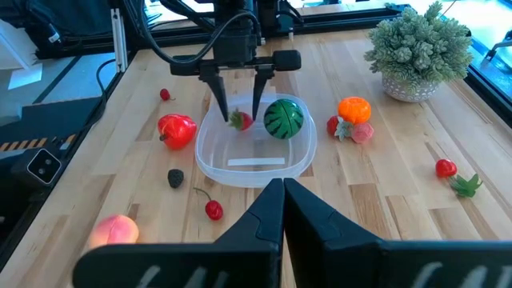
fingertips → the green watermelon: 28 centimeters.
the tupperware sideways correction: 2 centimeters left.
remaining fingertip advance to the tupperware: 30 centimeters.
